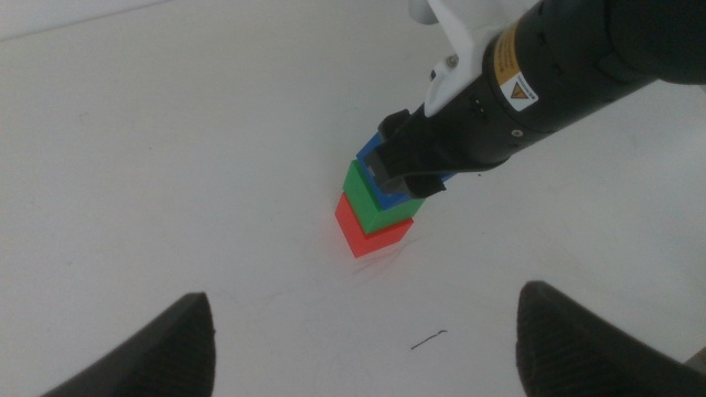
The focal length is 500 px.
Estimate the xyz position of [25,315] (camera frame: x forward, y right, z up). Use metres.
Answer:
(0.414, -0.270, -0.097)

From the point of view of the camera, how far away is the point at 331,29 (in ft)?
2.124

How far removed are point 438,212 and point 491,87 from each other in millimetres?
300

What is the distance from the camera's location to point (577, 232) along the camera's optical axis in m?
0.545

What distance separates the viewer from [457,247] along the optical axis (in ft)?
1.688

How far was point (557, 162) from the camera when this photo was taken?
0.586 metres

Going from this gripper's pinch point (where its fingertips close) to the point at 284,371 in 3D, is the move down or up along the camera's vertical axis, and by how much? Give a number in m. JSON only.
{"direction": "down", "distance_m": 0.117}

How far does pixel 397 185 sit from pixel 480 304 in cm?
21.5

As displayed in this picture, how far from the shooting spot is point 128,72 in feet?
1.808

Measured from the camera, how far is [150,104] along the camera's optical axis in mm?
536

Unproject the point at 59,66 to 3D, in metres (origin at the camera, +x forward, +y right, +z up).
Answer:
(0.533, -0.311, 0.140)

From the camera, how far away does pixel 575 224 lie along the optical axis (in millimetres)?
549

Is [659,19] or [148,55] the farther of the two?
[148,55]

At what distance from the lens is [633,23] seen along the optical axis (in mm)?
178

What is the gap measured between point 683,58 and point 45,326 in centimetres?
46.5

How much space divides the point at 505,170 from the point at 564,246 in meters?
0.103

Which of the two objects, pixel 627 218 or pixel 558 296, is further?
pixel 627 218

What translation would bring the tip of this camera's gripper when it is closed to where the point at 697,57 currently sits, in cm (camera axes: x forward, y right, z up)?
(5.6, 11.7, 8.1)

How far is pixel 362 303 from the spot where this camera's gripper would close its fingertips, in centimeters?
35.6

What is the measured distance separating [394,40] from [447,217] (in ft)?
0.843

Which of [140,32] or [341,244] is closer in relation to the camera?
[341,244]

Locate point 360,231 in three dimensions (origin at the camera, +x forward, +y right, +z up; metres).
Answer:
(0.445, 0.007, -0.029)

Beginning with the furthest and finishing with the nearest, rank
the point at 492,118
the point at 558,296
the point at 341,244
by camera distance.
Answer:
1. the point at 341,244
2. the point at 492,118
3. the point at 558,296

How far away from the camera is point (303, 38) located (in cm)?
63.2

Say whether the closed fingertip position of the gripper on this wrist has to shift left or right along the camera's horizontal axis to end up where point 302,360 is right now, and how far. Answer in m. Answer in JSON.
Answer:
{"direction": "left", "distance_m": 0.047}

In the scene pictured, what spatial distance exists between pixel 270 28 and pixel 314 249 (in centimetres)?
30.7

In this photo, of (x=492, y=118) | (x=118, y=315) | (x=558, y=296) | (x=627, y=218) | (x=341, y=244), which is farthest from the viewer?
(x=627, y=218)
